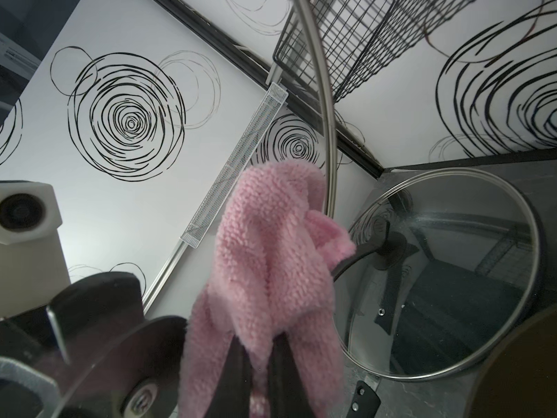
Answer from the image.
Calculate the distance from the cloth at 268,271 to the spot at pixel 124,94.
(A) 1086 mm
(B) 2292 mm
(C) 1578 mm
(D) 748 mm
(D)
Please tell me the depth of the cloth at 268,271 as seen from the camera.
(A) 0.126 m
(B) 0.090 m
(B)
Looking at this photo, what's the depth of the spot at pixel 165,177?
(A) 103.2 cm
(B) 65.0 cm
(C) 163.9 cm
(B)
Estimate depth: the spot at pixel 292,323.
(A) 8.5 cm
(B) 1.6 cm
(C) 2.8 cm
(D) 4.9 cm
(A)
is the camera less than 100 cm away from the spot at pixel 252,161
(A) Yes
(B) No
(A)
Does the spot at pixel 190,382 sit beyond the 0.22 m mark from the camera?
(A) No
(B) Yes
(A)
